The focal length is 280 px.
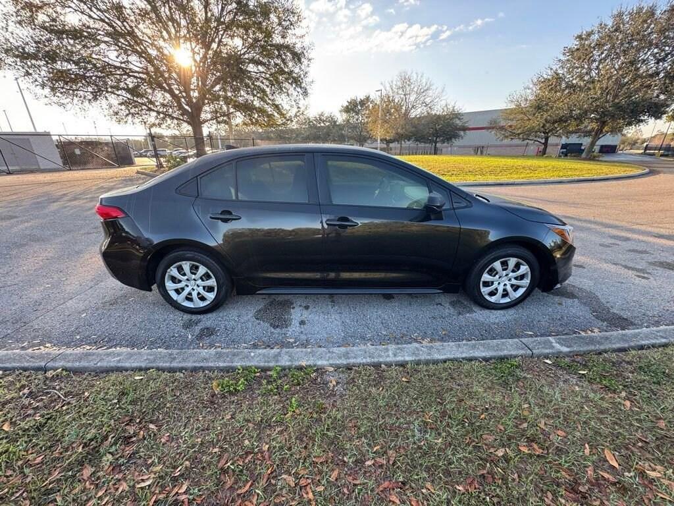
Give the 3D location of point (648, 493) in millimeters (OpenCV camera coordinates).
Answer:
(1502, 1162, 1367)

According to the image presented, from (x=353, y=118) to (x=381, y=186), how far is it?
5550cm

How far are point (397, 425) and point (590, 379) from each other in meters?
1.48

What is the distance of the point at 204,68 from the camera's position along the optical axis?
544 inches

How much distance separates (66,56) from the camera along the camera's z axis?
39.3 feet

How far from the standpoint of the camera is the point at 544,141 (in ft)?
113

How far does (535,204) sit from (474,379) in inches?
296

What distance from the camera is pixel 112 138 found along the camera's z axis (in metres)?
19.8

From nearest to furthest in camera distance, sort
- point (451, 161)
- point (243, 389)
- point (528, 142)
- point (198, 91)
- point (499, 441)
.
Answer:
1. point (499, 441)
2. point (243, 389)
3. point (198, 91)
4. point (451, 161)
5. point (528, 142)

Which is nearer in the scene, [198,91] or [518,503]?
[518,503]

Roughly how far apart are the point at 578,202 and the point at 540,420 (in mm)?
8765

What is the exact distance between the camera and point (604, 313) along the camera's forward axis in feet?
9.36

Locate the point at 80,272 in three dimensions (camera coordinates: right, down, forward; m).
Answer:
(-3.41, 0.26, 3.76)

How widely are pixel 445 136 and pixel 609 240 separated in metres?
41.9

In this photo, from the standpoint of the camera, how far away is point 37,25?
11.5 meters

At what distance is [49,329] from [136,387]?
4.76ft

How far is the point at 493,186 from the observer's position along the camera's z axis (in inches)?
437

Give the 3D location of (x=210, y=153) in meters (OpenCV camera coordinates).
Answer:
(-1.33, -1.05, 2.99)

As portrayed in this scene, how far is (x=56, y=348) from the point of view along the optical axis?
92.7 inches

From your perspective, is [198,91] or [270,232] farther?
[198,91]

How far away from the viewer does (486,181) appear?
1125 centimetres

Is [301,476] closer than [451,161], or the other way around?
[301,476]

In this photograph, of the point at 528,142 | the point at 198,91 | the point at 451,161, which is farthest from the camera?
the point at 528,142
